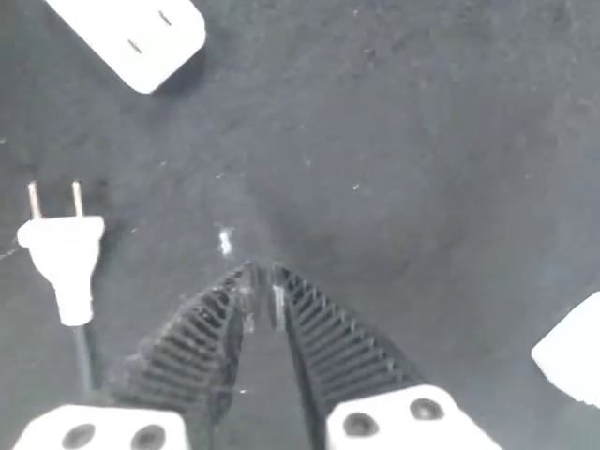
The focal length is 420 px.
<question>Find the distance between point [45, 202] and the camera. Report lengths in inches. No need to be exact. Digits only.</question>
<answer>6</answer>
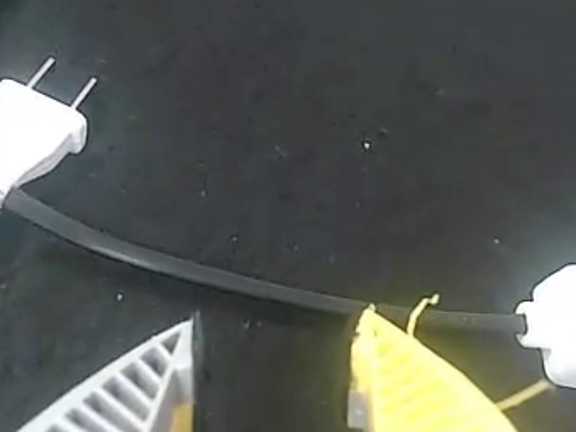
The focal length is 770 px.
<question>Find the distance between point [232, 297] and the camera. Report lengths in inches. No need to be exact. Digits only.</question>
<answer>8</answer>
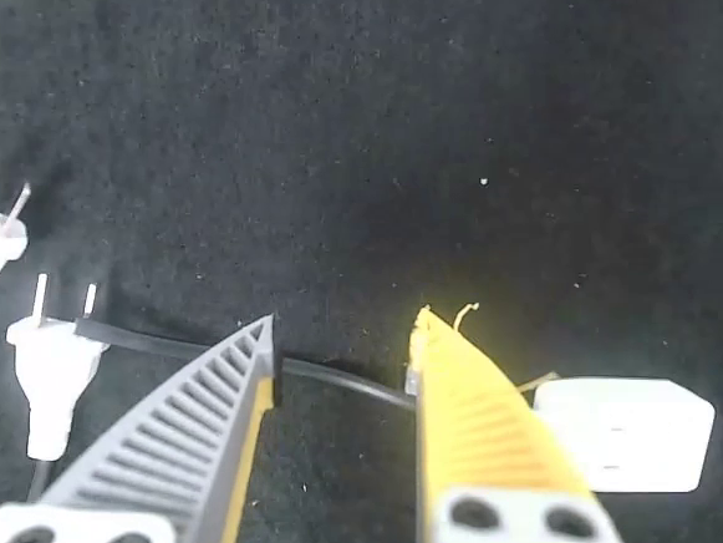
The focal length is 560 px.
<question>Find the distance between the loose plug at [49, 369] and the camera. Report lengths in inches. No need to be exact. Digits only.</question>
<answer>6</answer>
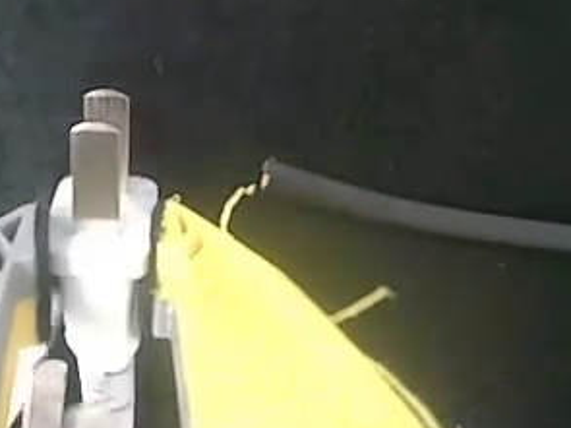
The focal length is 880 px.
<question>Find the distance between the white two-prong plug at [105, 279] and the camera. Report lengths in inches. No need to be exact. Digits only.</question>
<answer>5</answer>
